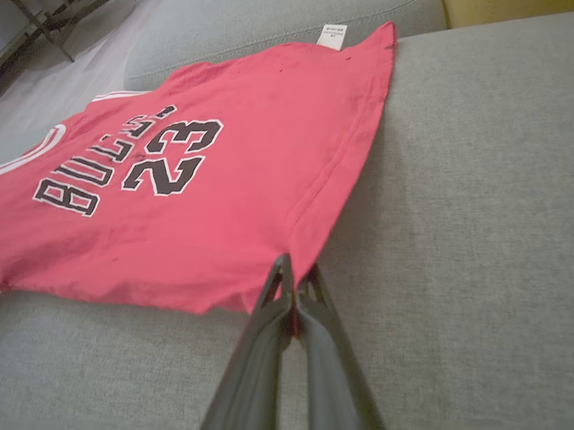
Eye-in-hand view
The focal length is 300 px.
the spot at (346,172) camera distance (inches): 7.5
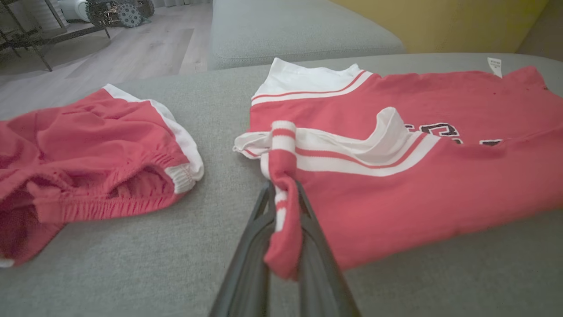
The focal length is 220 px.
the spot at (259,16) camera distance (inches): 26.8
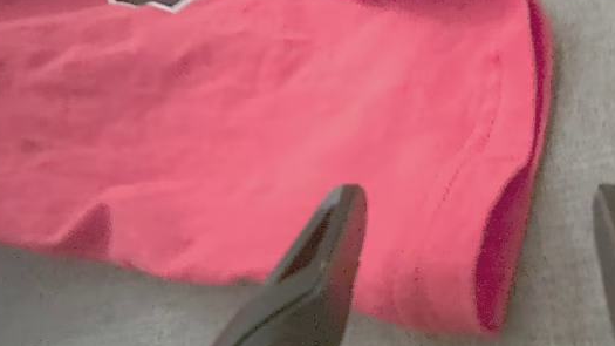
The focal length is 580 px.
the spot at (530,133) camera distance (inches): 5.2
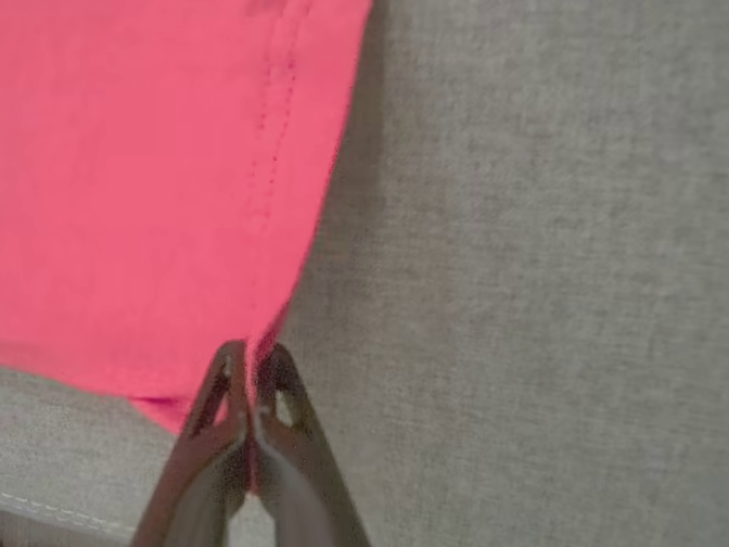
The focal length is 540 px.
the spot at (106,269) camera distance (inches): 6.3
